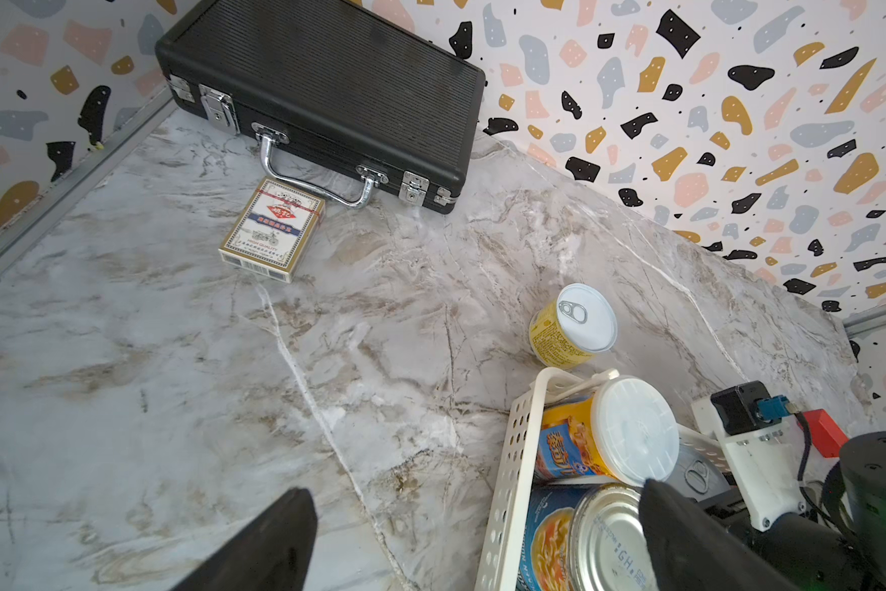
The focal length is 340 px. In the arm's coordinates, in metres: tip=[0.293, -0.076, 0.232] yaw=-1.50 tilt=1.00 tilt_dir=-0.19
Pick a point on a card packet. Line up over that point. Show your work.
Card packet: pixel (271, 232)
Going straight down, the gripper lands at: (376, 501)
Offset right in the image ≈ -0.126 m
Offset up in the image ≈ 0.206 m
Image right, in the arm's axes = (cos(yaw), sin(yaw)) = (cos(-1.50), sin(-1.50)) = (0.071, -0.997)
Image up, in the arm's axes = (-sin(yaw), cos(yaw)) = (0.997, 0.071)
Move = offset right × image right + offset up × image up = -0.126 × (0.071, -0.997) + 0.206 × (0.997, 0.071) = (0.196, 0.140) m
Goal = tip + move = (0.293, -0.076) + (0.196, 0.140) = (0.489, 0.064) m
Length of the move = √(0.196² + 0.140²) = 0.241 m
Already lined up (within 0.02 m)? 0.241 ≥ 0.02, so no
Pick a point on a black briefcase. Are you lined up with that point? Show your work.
Black briefcase: pixel (324, 94)
Going straight down, the gripper lands at: (376, 501)
Offset right in the image ≈ -0.107 m
Offset up in the image ≈ 0.343 m
Image right, in the arm's axes = (cos(yaw), sin(yaw)) = (cos(-1.50), sin(-1.50)) = (0.071, -0.997)
Image up, in the arm's axes = (-sin(yaw), cos(yaw)) = (0.997, 0.071)
Move = offset right × image right + offset up × image up = -0.107 × (0.071, -0.997) + 0.343 × (0.997, 0.071) = (0.334, 0.131) m
Goal = tip + move = (0.293, -0.076) + (0.334, 0.131) = (0.627, 0.055) m
Length of the move = √(0.334² + 0.131²) = 0.359 m
Lined up (within 0.02 m)? 0.359 ≥ 0.02, so no
